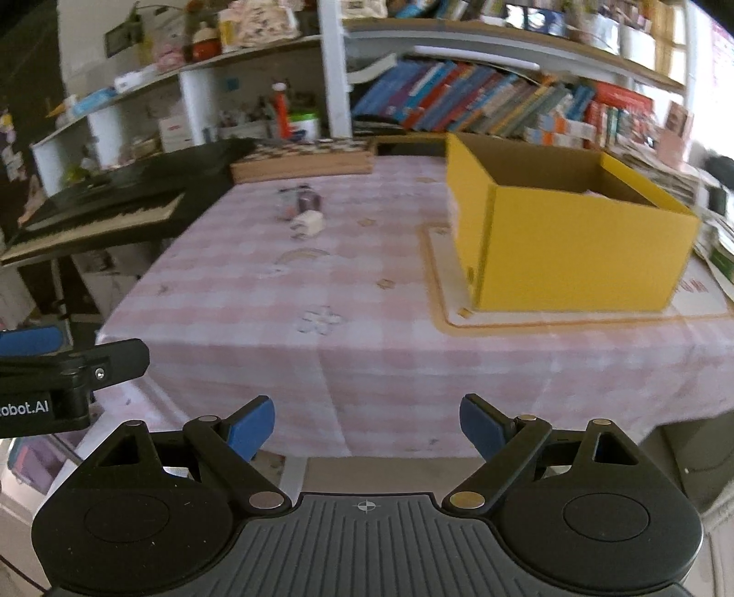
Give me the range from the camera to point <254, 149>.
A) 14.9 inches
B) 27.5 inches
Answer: B
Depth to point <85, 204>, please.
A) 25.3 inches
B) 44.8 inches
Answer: A
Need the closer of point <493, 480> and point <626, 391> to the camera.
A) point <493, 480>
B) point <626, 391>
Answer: A
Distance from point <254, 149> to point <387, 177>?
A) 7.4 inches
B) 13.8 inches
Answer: B
